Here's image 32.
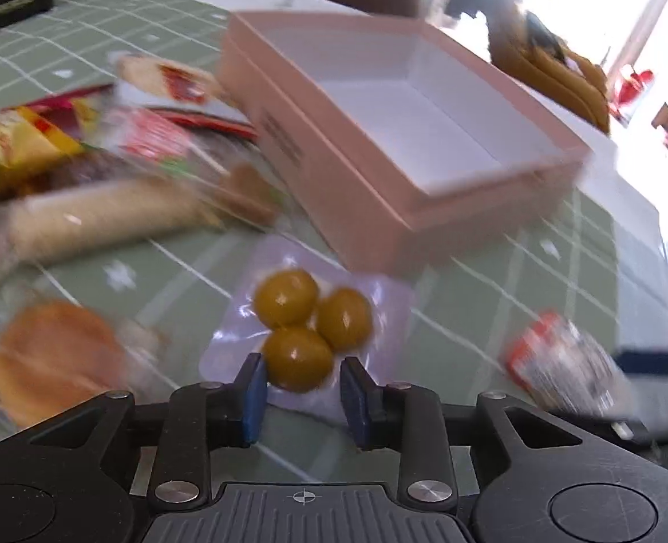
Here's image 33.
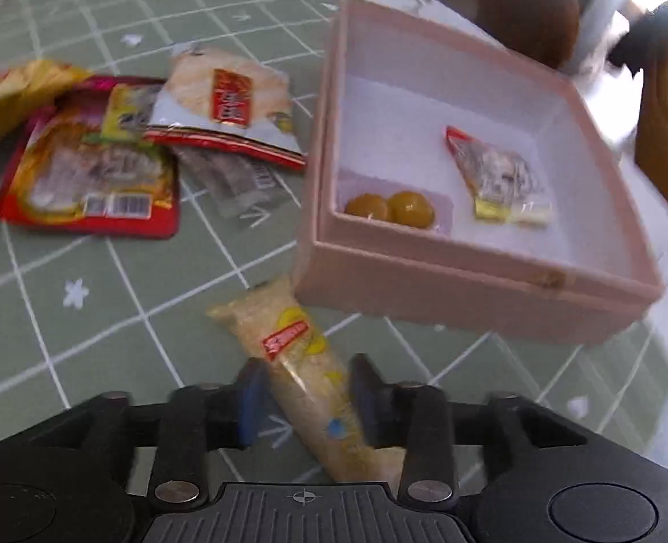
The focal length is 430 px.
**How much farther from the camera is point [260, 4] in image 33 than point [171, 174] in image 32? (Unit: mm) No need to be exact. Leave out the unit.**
153

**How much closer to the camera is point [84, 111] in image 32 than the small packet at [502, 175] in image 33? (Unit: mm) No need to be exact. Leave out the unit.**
51

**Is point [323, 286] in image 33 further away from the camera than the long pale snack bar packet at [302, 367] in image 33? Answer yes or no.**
Yes

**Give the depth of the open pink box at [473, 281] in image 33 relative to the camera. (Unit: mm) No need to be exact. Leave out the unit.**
175

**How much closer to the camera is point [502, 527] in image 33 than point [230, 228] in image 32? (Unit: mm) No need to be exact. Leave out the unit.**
164

